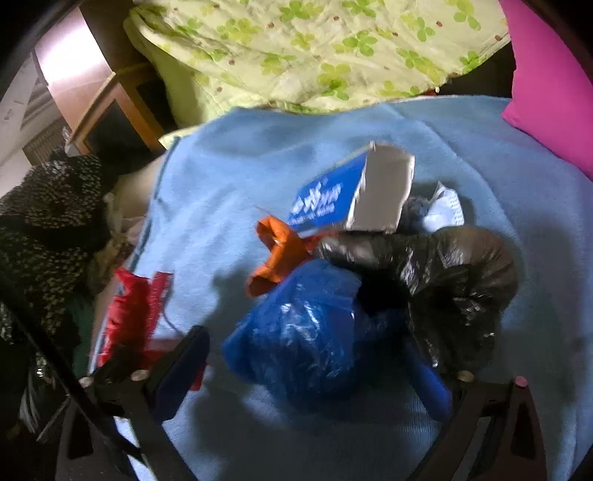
Query: How far do you reckon the orange scrap @ 278,255 is from the black plastic bag @ 444,281? (Unit: inches)
Result: around 3.2 in
Query: Tell me if the black plastic bag @ 444,281 is farther away than the orange scrap @ 278,255. Reply YES or NO.
Result: NO
Query: which one is more distant the spot at 377,188 or the crumpled blue plastic bag @ 304,340
Result: the spot at 377,188
Query: is the spot at 121,176 more distant from the lens than the spot at 284,344
Reply YES or NO.
Result: YES
Query: Tell me if the spot at 305,347 is nearer to the camera than 2 in. Reply YES or NO.
Result: NO
Query: I'd like to know which is nearer the camera: the spot at 255,343 or the spot at 122,187.
Result: the spot at 255,343
Query: Would you say the spot at 311,390 sits under 1 in away from the camera? Reply YES or NO.
Result: NO
Query: Estimate, in the real 3D scene, the distance from the crumpled blue plastic bag @ 304,340 to the spot at 122,187. (Unit: inches)
Result: around 29.5 in
